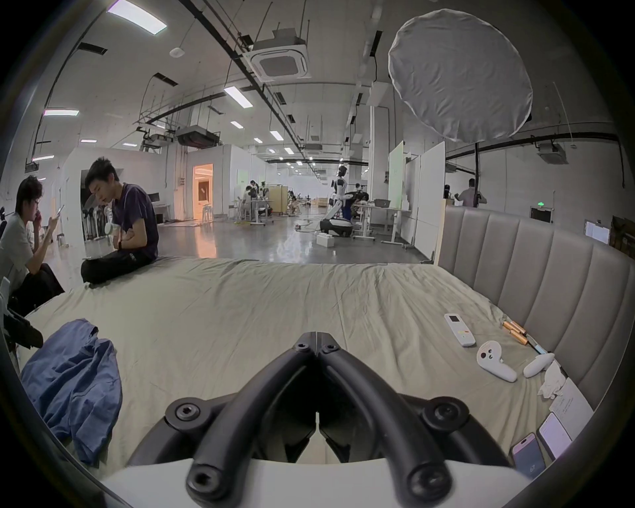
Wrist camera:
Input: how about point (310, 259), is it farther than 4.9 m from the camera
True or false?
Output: False.
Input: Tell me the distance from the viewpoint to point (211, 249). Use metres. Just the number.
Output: 3.02
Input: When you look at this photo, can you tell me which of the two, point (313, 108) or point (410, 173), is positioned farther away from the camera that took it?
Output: point (313, 108)
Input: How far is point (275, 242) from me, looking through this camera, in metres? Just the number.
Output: 3.56
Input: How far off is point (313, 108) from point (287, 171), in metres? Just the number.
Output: 2.69
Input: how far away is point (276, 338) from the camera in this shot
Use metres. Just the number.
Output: 0.42
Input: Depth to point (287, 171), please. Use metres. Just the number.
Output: 6.78
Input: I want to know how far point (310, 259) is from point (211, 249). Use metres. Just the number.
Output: 1.85
